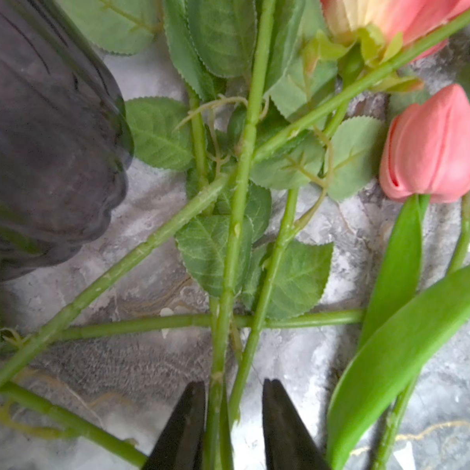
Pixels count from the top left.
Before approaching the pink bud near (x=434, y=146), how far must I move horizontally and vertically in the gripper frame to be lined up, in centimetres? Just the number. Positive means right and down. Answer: [+7.8, -7.3]
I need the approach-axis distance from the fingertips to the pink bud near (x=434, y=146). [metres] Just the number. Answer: 0.044
